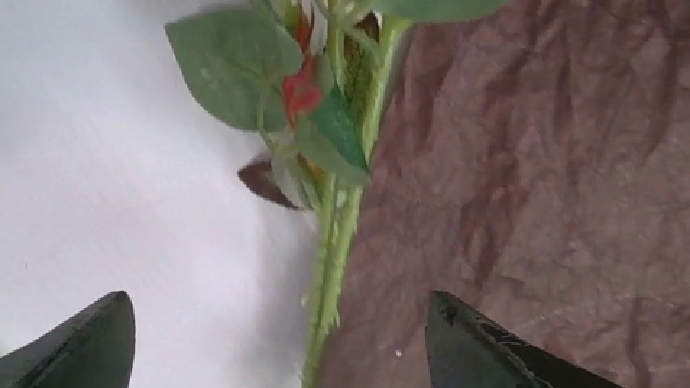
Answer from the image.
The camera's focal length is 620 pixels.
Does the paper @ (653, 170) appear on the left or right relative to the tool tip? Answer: right
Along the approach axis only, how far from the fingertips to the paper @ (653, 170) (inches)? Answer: 2.2 inches
